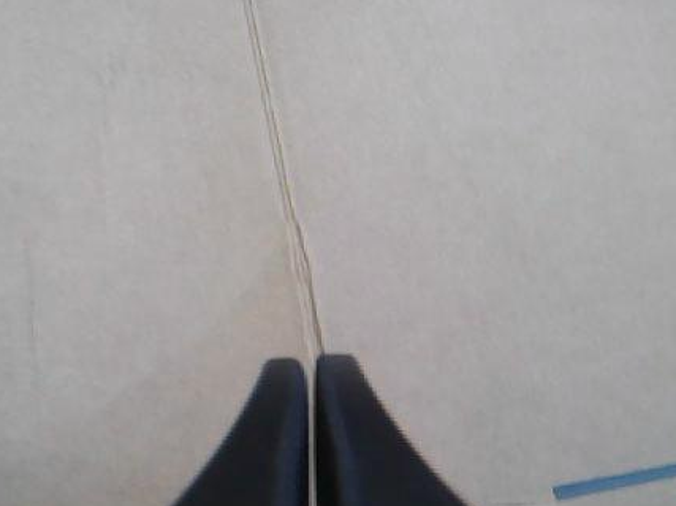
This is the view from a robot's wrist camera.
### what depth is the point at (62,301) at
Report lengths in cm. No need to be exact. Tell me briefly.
Looks like 24 cm.

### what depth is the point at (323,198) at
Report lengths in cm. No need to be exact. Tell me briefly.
Looks like 26 cm.

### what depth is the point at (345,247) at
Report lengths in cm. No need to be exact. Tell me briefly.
Looks like 25 cm.

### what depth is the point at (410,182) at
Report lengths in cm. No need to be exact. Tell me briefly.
Looks like 27 cm.

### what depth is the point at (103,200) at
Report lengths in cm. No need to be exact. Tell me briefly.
Looks like 25 cm.

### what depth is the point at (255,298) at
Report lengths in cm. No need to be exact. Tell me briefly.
Looks like 24 cm.

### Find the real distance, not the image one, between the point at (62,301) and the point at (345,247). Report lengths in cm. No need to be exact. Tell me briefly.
roughly 9 cm

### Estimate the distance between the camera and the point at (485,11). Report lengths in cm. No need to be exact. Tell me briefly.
About 29 cm from the camera.

